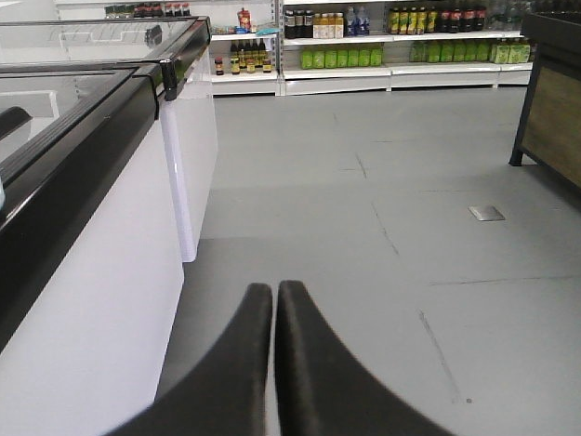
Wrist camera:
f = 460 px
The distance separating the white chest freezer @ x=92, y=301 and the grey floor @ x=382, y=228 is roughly 1.5 metres.
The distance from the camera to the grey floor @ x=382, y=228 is 2.0 metres.
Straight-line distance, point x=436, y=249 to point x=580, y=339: 0.6 metres.
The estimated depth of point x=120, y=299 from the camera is 0.6 metres.
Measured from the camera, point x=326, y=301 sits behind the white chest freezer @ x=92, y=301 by 1.0 metres.
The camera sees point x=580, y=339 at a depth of 1.4 metres.
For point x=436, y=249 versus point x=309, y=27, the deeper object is point x=309, y=27.
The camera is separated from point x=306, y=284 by 1.6 metres.
